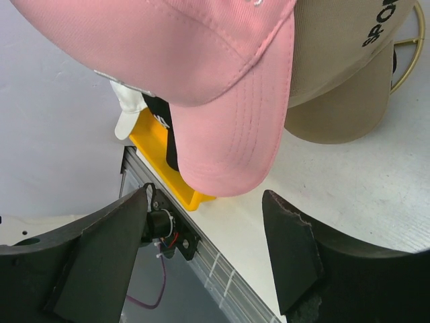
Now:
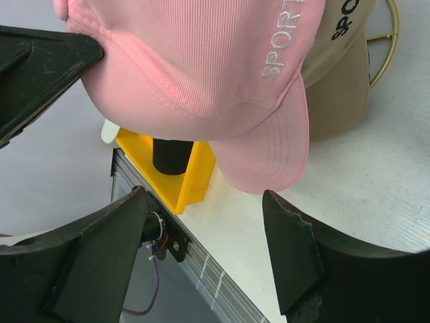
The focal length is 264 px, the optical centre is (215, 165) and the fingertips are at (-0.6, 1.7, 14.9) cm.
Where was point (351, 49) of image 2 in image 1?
[377, 56]
